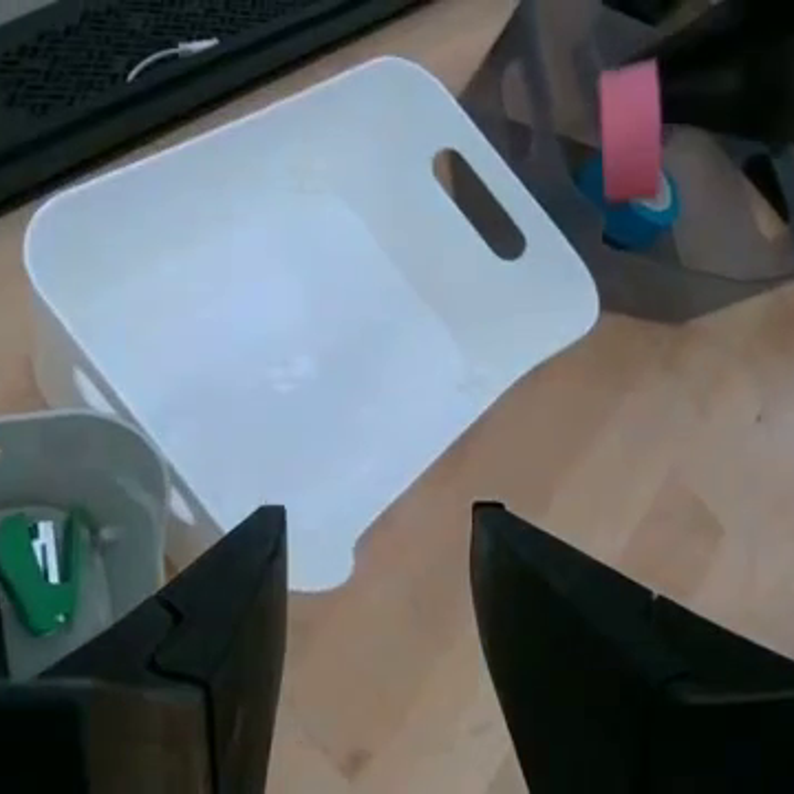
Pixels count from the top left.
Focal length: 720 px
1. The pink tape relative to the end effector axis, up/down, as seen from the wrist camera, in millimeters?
Up by 81 millimetres
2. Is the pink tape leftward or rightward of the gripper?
Right
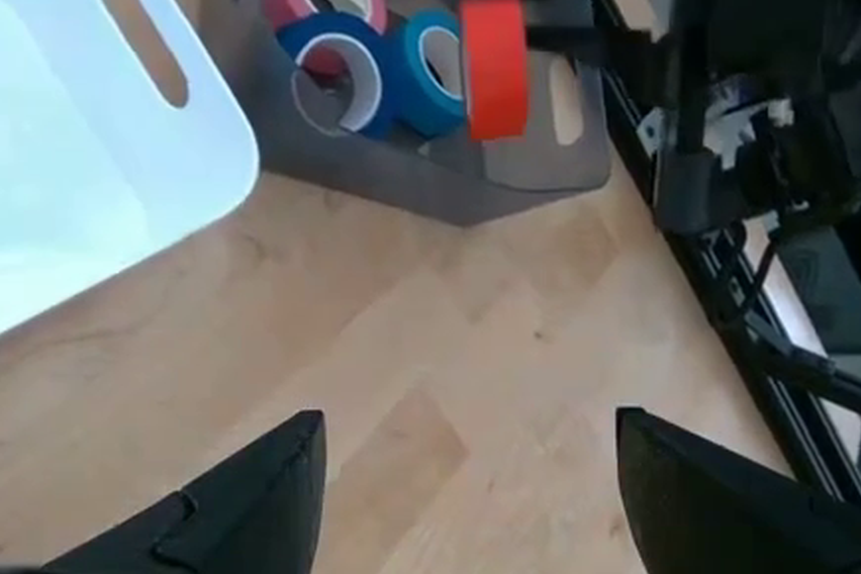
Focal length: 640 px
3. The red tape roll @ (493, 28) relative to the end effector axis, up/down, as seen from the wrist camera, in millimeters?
Up by 78 millimetres
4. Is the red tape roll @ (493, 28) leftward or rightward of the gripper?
Right
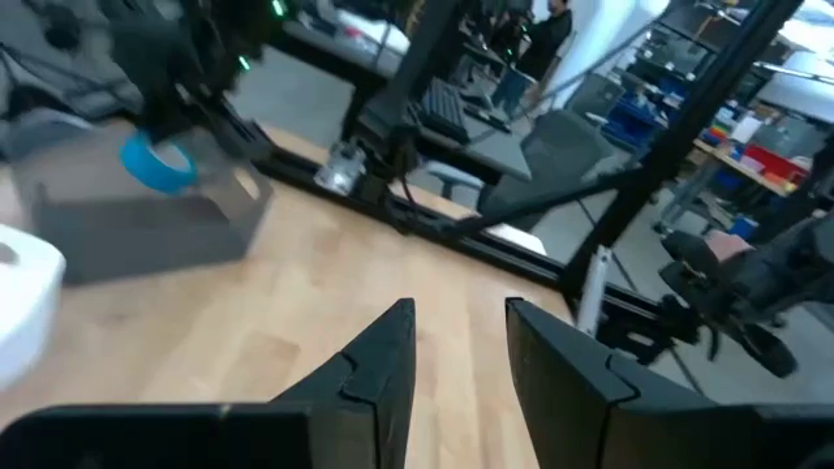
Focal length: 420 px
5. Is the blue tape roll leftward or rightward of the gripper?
Left
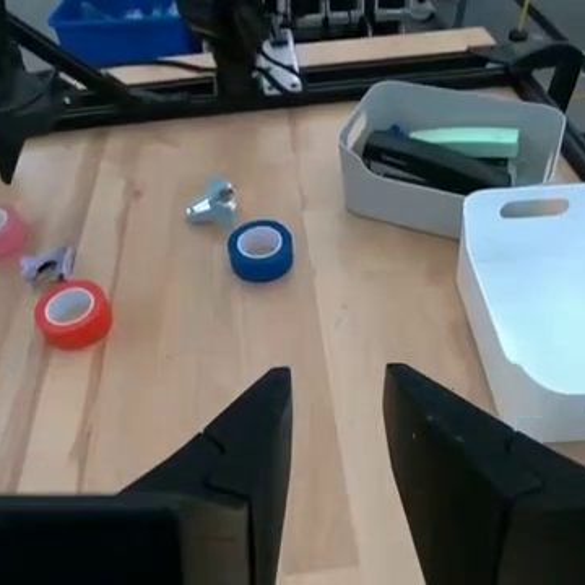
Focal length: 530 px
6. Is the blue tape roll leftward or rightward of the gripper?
Left
